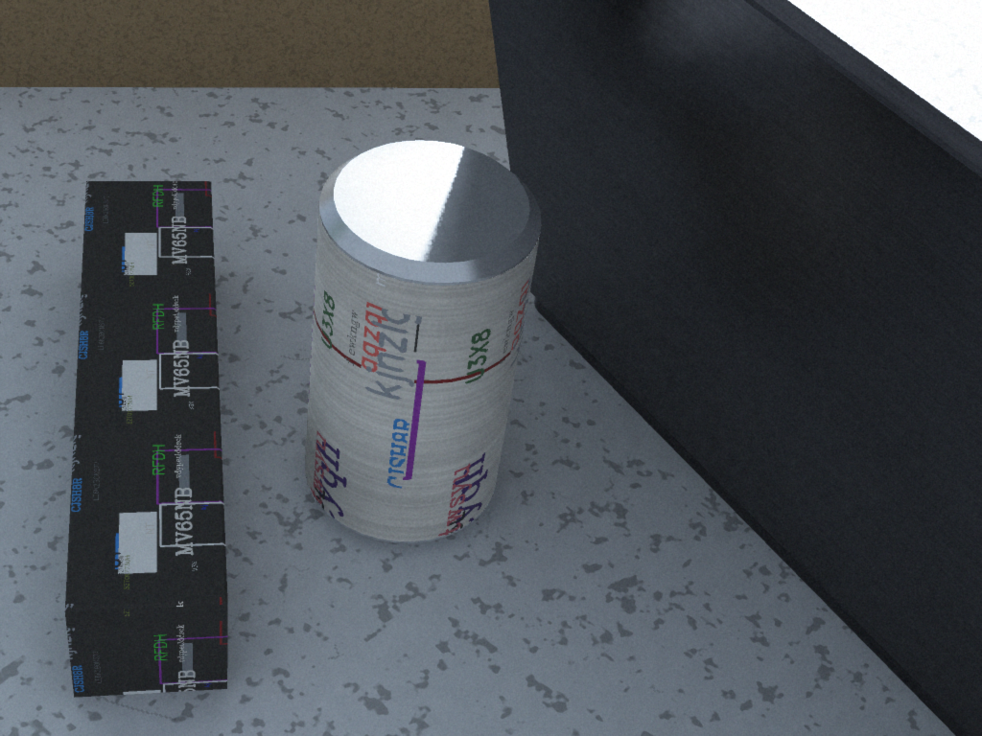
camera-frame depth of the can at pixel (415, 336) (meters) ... 0.47
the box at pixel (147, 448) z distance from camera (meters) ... 0.50
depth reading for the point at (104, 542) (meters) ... 0.47
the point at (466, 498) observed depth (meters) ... 0.53
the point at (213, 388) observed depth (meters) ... 0.52
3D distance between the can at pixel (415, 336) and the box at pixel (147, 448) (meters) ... 0.10
